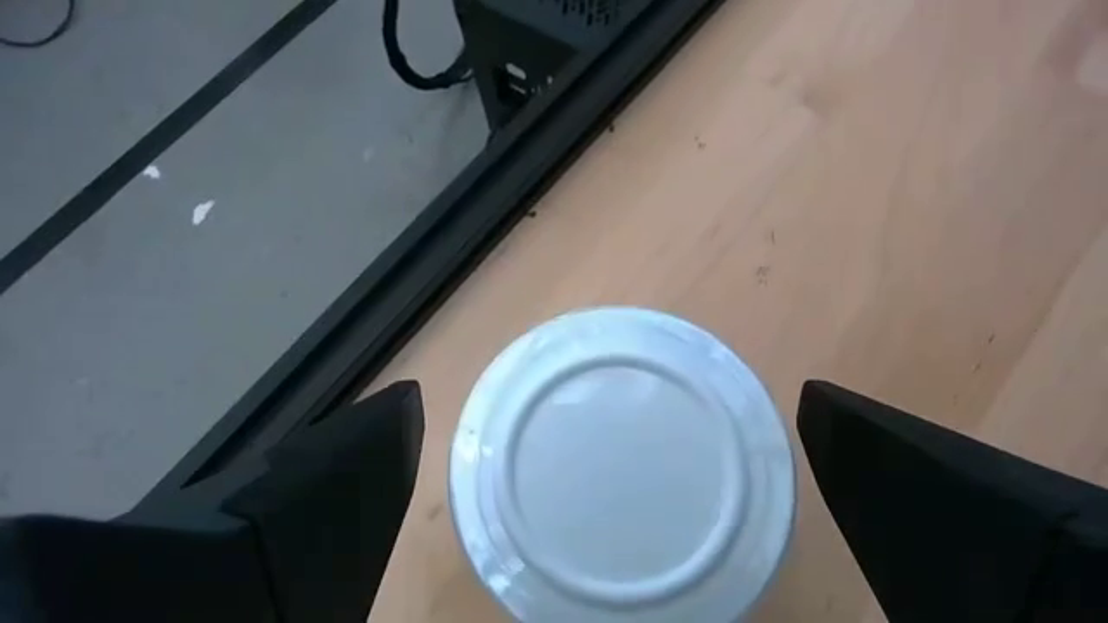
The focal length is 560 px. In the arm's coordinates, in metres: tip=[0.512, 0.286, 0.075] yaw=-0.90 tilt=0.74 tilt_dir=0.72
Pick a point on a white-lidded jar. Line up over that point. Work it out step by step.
White-lidded jar: at (625, 466)
Going straight down, the gripper lands at: (610, 415)
Offset right in the image ≈ 0.000 m
Offset up in the image ≈ -0.015 m
Image right, in the arm's axes = (cos(yaw), sin(yaw)) = (cos(-0.90), sin(-0.90)) = (0.622, -0.783)
Image up, in the arm's axes = (-sin(yaw), cos(yaw)) = (0.783, 0.622)
Move = offset right × image right + offset up × image up = 0.000 × (0.622, -0.783) + (-0.015) × (0.783, 0.622) = (-0.012, -0.009) m
New position = tip + move = (0.512, 0.286) + (-0.012, -0.009) = (0.500, 0.277) m
Length of the move = √((-0.012)² + (-0.009)²) = 0.015 m
Already lined up (within 0.02 m)? 0.015 < 0.02, so yes
